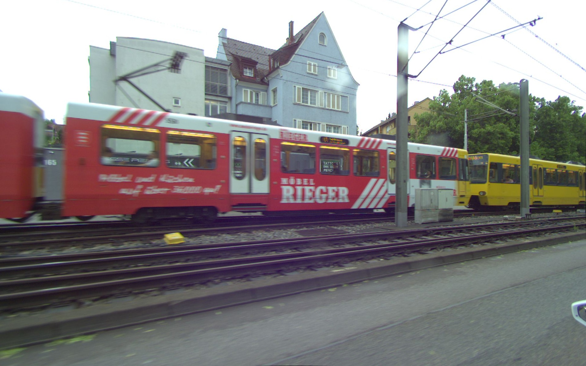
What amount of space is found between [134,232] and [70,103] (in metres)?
4.03

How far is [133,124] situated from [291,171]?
5.32 m

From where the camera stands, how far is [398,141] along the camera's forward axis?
11.3 m

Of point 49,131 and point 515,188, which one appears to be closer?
point 49,131

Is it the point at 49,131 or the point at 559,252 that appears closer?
the point at 559,252

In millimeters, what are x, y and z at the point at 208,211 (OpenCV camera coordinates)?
(-2871, 830, 9920)

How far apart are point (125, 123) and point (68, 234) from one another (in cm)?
327

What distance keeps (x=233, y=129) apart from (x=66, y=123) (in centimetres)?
457

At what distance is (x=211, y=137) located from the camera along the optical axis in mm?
12126

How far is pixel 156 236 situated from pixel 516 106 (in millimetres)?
18597

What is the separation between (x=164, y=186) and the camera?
9.02 metres

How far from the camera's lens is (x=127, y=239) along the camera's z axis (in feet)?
24.7

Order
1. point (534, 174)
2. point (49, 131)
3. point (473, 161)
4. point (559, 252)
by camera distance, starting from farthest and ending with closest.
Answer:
point (534, 174) > point (473, 161) > point (49, 131) > point (559, 252)

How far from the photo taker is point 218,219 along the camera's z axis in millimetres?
11693

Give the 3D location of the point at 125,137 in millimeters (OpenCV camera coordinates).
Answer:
(-4828, -1315, 8552)

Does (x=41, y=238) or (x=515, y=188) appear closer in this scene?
(x=41, y=238)

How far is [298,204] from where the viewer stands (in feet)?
37.2

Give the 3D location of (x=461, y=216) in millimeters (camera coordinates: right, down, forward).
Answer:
(8137, 1467, 14688)

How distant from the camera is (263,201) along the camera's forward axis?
442 inches

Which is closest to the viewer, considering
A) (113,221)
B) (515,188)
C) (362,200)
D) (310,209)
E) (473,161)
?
(113,221)

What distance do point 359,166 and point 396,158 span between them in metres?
4.46

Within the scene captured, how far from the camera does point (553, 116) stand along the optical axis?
162 ft

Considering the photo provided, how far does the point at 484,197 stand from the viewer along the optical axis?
718 inches
